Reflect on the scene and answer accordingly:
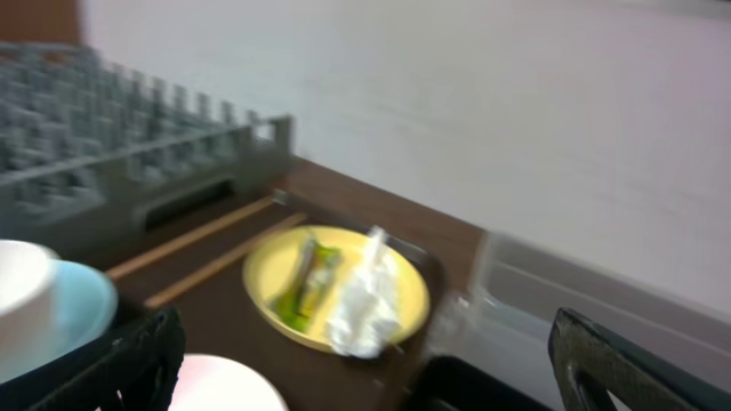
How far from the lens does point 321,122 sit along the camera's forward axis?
2.230 ft

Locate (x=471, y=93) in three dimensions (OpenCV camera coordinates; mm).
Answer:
(164, -167, 558)

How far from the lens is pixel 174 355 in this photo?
0.300 feet

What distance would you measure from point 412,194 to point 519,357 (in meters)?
0.395

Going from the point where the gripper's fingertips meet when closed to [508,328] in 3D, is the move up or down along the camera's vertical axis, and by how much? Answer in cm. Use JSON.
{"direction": "down", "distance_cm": 5.7}

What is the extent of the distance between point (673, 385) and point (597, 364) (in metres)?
0.017

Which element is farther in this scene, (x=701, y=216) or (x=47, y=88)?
(x=47, y=88)

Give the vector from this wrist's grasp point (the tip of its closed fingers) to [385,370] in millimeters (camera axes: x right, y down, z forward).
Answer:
(20, 107, 219)

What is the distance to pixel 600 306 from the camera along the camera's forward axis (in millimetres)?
359

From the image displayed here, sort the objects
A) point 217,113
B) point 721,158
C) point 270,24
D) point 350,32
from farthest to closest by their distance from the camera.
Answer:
1. point 217,113
2. point 270,24
3. point 350,32
4. point 721,158

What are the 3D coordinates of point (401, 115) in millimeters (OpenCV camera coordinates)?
(65, -145, 613)

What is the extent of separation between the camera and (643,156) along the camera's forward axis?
489 mm

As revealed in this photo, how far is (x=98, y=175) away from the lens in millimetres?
339

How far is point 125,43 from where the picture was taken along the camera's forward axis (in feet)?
2.728

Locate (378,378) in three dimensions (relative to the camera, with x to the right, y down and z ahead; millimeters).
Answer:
(14, 145, 305)

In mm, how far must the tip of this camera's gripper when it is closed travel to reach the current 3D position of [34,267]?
229

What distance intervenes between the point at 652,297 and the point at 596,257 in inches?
8.56

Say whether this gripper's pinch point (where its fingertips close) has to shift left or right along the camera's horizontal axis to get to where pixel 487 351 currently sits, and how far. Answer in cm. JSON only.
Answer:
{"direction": "right", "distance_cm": 9.7}

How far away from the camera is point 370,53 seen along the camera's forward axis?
60.4 centimetres

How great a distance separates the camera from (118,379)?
7.2 cm

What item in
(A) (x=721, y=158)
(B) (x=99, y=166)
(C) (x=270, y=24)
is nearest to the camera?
(B) (x=99, y=166)

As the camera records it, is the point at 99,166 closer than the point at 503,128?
Yes

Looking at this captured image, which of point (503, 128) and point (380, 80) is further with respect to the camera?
point (380, 80)

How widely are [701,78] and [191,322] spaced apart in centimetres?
62.2

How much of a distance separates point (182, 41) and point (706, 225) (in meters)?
0.942

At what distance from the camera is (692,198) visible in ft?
1.575

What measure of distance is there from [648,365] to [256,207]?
1.586 feet
